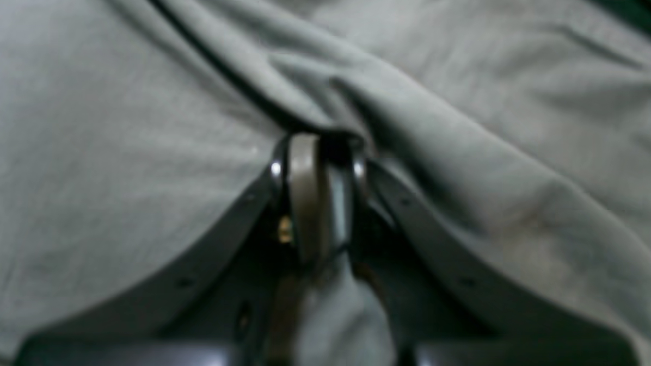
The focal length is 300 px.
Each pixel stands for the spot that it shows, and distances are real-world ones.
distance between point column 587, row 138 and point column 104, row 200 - 21.5 cm.
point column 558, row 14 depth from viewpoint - 12.8 cm.
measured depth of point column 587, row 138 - 12.6 cm.
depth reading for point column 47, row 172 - 13.8 cm.
